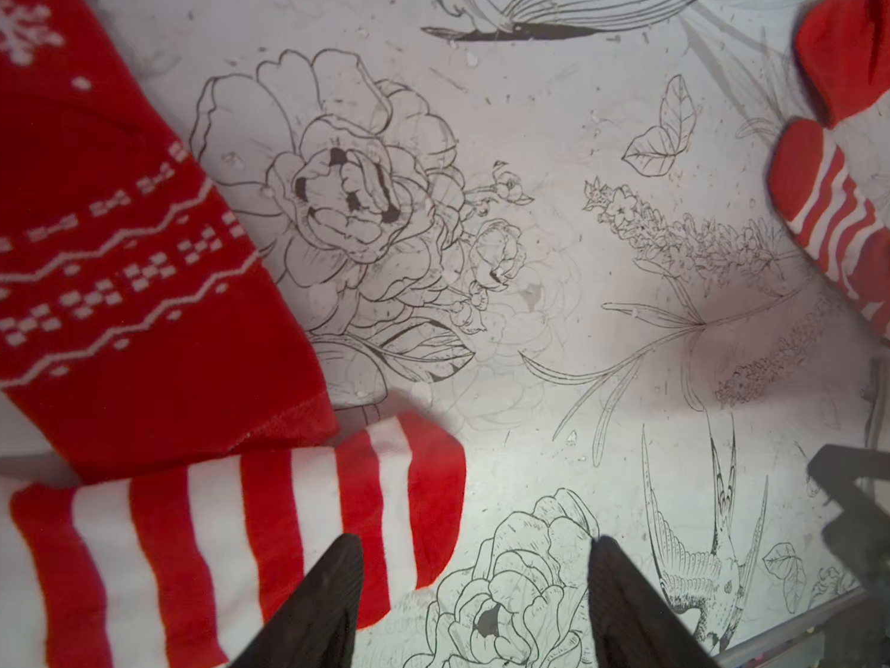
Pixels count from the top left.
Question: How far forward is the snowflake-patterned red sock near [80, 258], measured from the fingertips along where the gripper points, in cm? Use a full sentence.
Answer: The approach-axis offset between the TCP and the snowflake-patterned red sock near [80, 258] is 6.0 cm.

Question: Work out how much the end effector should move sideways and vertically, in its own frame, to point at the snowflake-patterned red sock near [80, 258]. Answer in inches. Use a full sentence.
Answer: The sideways and vertical offset from the gripper's axis to the snowflake-patterned red sock near [80, 258] is 5.0 in left and 2.0 in up.

